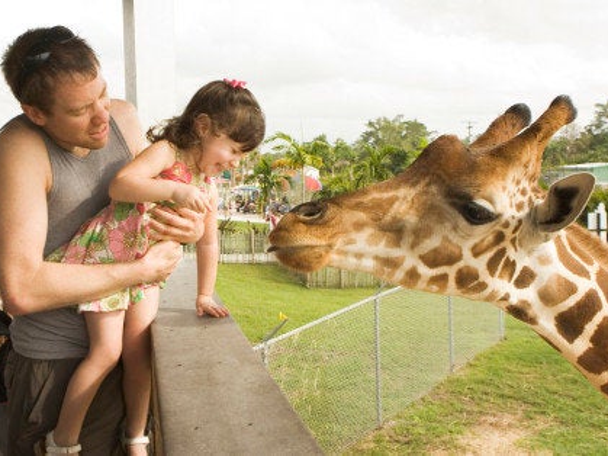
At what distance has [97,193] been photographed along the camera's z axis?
1.94m

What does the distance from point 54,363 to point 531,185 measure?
4.43ft

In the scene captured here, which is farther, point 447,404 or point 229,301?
point 229,301

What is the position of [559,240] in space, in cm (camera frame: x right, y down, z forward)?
(72, 3, 202)

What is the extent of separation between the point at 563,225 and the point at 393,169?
16.8m

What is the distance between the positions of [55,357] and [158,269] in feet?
1.25

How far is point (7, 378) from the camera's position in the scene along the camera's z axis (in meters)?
2.10

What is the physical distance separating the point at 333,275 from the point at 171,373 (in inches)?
634

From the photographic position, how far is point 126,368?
6.85 feet

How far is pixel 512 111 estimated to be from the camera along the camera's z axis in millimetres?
2309

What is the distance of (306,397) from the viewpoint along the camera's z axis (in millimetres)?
7518

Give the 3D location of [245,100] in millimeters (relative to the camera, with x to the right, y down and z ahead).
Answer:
(-177, -387, 2227)

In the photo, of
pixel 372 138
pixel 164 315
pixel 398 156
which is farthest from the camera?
pixel 372 138

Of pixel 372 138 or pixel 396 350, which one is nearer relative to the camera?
pixel 396 350

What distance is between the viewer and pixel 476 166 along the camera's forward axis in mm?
1893

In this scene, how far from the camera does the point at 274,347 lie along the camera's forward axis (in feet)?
22.4

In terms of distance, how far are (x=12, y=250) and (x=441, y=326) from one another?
8.69 meters

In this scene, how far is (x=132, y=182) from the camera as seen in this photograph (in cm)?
182

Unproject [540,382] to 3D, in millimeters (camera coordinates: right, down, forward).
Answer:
(3199, 2090, 9757)

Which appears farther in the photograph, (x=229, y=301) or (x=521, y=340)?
(x=229, y=301)

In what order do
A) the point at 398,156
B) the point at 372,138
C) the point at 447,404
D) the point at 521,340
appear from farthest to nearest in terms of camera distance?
the point at 372,138, the point at 398,156, the point at 521,340, the point at 447,404

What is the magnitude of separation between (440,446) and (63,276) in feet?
22.8

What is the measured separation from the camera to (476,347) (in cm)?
1113
